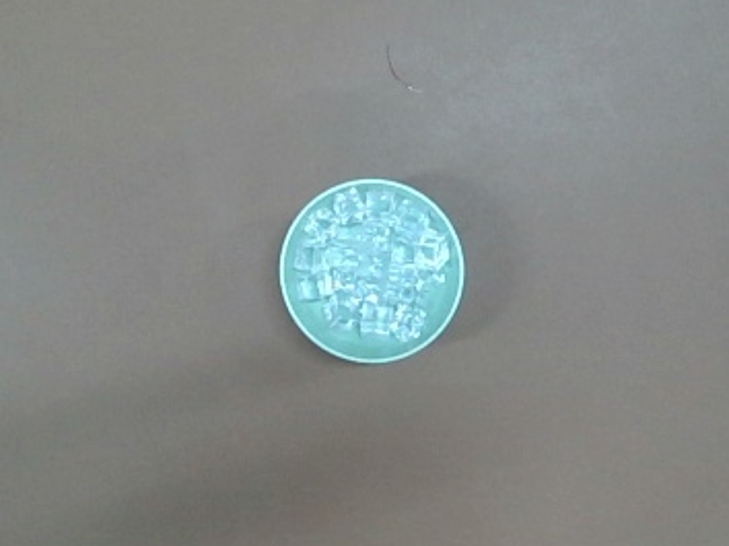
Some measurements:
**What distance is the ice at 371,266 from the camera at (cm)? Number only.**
60.0

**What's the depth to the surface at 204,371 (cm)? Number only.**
65.0

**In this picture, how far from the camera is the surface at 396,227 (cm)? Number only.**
59.5

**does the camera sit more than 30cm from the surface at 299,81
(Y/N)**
Y

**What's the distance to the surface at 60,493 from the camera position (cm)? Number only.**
67.0

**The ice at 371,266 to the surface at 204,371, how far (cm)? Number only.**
16.6

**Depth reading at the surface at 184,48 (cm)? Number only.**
62.6

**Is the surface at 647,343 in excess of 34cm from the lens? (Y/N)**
Y

